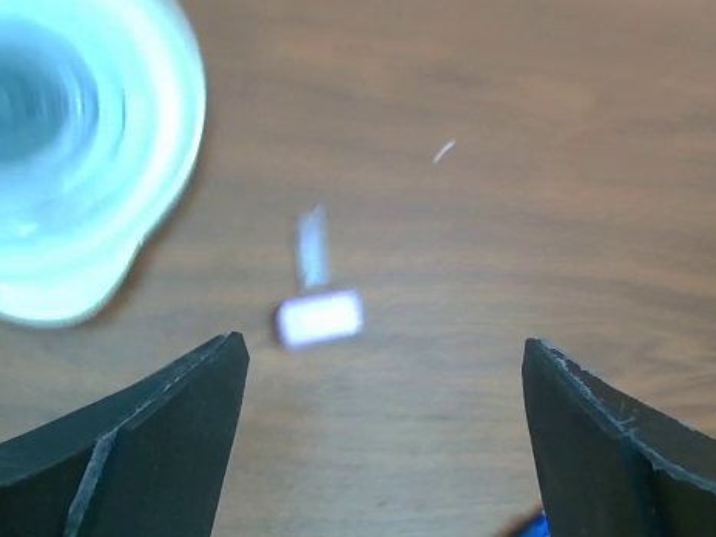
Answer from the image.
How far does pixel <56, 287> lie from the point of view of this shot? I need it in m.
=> 0.282 m
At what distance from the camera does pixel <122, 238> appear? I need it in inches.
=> 11.6 in
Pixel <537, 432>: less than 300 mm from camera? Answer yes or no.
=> Yes
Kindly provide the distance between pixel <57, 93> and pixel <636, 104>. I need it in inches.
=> 14.3 in
